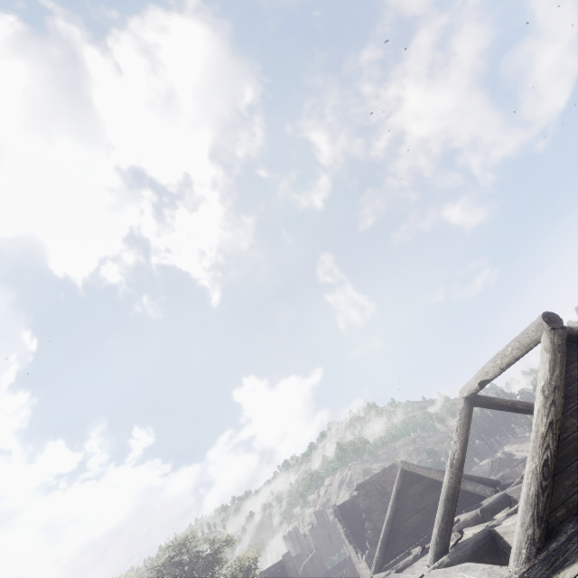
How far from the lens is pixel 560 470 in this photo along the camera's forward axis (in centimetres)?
500

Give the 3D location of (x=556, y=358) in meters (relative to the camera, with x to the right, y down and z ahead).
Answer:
(5.72, 1.49, 6.17)

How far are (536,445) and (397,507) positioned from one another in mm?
13986

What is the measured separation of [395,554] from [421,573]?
903cm

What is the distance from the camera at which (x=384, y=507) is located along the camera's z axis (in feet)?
75.4

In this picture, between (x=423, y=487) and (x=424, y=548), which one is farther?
(x=423, y=487)

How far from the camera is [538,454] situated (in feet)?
16.7

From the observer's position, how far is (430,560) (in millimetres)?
7586

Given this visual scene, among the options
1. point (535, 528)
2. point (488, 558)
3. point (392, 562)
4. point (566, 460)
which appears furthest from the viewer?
point (392, 562)

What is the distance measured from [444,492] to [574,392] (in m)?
4.91

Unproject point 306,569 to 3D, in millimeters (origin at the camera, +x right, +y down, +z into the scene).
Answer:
(4536, 72228, 74438)

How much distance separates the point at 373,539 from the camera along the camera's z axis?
70.9 feet

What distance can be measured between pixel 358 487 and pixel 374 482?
1366 mm

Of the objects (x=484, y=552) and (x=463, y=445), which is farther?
(x=463, y=445)

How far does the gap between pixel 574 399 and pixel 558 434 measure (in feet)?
3.48

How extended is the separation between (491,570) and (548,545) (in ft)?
3.45

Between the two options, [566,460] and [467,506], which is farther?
[467,506]

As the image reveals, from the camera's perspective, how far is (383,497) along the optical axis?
76.9 ft

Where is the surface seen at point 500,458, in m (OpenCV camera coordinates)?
(57.66, 46.11, 78.69)

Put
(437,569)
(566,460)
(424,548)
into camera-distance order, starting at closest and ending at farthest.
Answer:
(566,460) → (437,569) → (424,548)

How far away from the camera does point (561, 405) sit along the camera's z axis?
5590 millimetres

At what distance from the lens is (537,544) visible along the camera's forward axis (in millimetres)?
4305

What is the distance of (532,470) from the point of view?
4.98m
